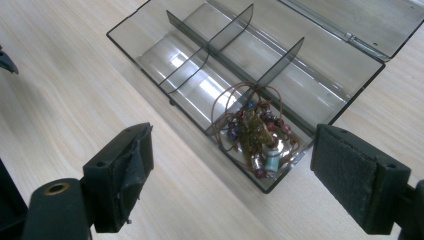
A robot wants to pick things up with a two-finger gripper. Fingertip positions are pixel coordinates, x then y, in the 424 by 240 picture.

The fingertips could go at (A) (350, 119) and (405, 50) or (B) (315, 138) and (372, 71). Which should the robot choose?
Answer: B

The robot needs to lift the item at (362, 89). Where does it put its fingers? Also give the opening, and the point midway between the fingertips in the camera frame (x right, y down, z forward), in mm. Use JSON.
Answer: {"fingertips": [[331, 94], [358, 113]], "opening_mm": 25, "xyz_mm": [110, -13, 178]}

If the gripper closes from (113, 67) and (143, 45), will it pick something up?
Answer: Yes

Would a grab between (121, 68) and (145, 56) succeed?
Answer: Yes

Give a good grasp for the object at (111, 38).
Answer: [[120, 65], [138, 49]]

